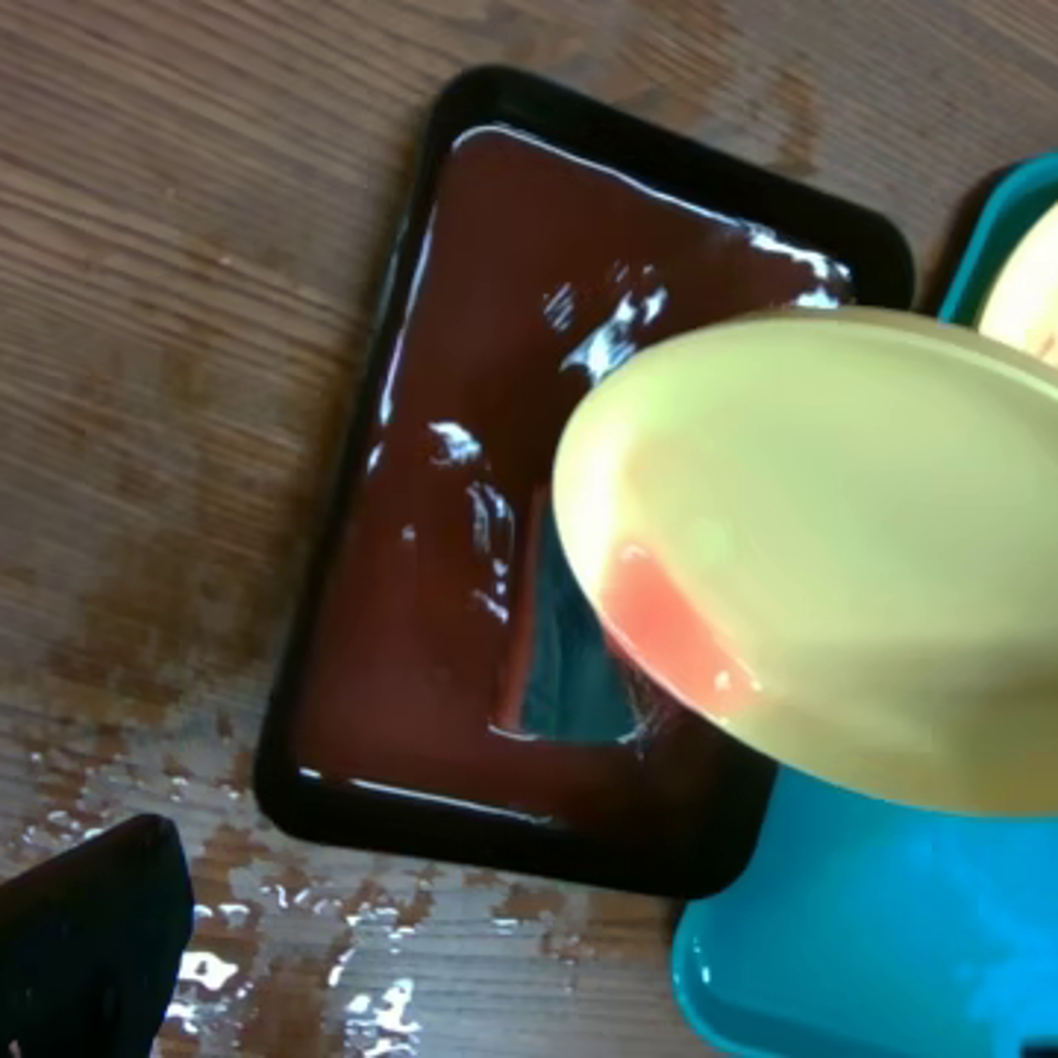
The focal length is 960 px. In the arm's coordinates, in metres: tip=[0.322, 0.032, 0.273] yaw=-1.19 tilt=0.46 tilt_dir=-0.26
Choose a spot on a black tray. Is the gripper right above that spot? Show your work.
Black tray: pixel (448, 530)
Spot straight below the gripper: (445, 555)
Gap right in the image ≈ 0.001 m
Gap up in the image ≈ 0.009 m
Image right, in the arm's axes = (cos(yaw), sin(yaw)) = (cos(-1.19), sin(-1.19)) = (0.372, -0.928)
Image up, in the arm's axes = (-sin(yaw), cos(yaw)) = (0.928, 0.372)
Move = gap right × image right + gap up × image up = 0.001 × (0.372, -0.928) + 0.009 × (0.928, 0.372) = (0.009, 0.002) m
New position = tip + move = (0.322, 0.032) + (0.009, 0.002) = (0.331, 0.034) m
Length of the move = √(0.009² + 0.002²) = 0.009 m
Lined up (within 0.02 m)? 0.009 < 0.02, so yes
